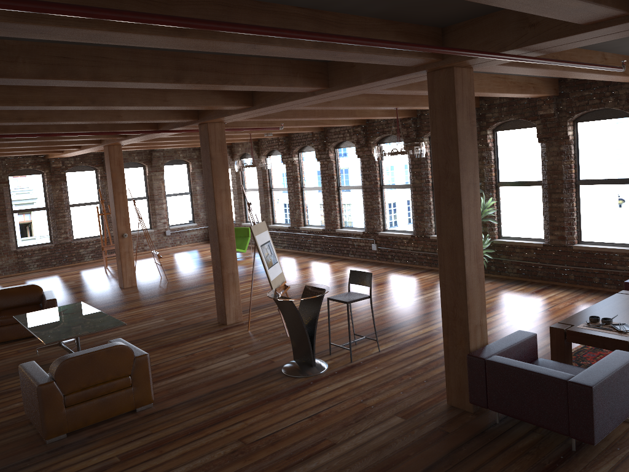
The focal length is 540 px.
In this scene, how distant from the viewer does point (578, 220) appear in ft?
29.3

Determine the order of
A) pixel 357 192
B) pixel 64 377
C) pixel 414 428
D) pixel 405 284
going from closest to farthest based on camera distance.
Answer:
pixel 414 428 < pixel 64 377 < pixel 405 284 < pixel 357 192

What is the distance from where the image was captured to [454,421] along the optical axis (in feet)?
15.7

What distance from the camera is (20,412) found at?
574cm

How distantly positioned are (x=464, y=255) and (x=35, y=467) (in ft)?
13.4

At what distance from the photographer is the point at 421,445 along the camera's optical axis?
4.44 metres

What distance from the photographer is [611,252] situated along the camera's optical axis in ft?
27.7

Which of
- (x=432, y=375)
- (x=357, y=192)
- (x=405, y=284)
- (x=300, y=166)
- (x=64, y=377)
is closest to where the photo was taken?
(x=64, y=377)

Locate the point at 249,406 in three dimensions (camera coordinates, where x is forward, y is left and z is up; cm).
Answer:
(543, 65, -195)

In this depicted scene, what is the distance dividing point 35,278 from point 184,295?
579 cm

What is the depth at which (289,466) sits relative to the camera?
4.28 metres

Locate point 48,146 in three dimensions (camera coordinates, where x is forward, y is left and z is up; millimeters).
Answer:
(10989, 5365, 1297)

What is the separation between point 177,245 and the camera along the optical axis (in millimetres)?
17677

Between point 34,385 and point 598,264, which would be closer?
point 34,385

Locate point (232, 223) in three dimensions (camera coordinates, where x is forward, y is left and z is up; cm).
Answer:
(836, 126, -19)

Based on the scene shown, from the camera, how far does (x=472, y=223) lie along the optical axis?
191 inches

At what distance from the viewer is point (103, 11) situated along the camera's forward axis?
221 cm

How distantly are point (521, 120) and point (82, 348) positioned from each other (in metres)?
7.96

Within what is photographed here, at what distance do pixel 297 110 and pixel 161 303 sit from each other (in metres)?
4.37

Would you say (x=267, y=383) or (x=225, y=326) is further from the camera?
(x=225, y=326)

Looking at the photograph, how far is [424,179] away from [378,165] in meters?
1.43

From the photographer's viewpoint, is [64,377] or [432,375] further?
[432,375]

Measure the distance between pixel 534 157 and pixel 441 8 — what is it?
625cm
